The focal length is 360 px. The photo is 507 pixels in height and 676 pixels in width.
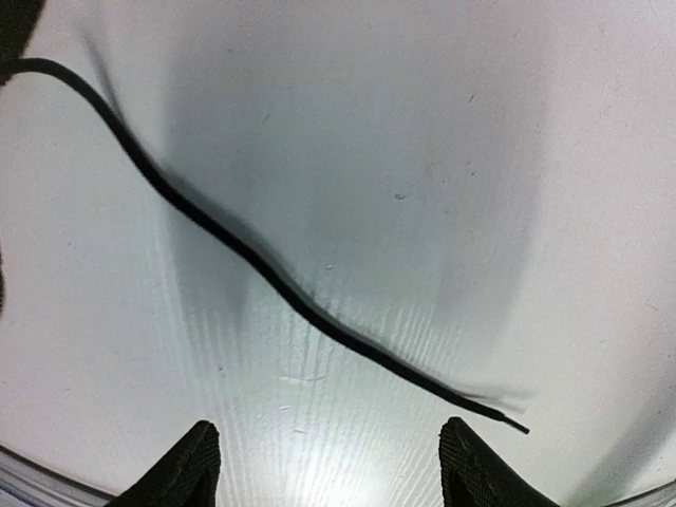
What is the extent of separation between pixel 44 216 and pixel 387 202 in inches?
4.87

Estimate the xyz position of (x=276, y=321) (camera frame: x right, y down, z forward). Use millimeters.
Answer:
(-18, 23, 121)

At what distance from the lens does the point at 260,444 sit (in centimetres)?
14.8

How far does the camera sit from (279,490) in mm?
164

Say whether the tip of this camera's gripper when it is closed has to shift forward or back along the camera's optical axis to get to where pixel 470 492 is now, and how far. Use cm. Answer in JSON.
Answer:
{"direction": "back", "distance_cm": 2.4}

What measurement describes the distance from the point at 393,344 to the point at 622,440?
18.8 cm

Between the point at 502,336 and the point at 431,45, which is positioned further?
the point at 502,336

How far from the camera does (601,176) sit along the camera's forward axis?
99 mm

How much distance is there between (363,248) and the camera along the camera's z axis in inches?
4.36

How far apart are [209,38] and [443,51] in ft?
0.216

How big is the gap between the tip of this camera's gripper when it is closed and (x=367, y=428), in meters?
0.055

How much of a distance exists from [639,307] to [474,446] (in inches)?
4.46

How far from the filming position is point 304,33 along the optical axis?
87 mm

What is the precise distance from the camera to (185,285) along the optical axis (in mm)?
117

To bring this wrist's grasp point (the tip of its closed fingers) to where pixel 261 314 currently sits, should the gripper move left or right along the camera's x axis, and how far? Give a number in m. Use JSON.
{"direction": "left", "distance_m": 0.026}

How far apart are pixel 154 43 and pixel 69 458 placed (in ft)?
0.806

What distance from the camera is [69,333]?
127 mm

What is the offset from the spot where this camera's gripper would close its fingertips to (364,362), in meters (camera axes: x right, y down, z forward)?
(0.010, -0.012, 0.034)

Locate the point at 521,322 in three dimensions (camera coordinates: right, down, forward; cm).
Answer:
(7.1, 2.5, 12.1)

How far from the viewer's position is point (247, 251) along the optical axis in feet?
0.366

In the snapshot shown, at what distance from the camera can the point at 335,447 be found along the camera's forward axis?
0.147m

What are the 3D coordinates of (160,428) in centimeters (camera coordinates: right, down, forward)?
(-8.1, 8.3, 14.7)

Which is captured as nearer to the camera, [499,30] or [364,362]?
[499,30]

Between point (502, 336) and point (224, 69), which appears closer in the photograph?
point (224, 69)

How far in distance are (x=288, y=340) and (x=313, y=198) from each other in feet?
0.168
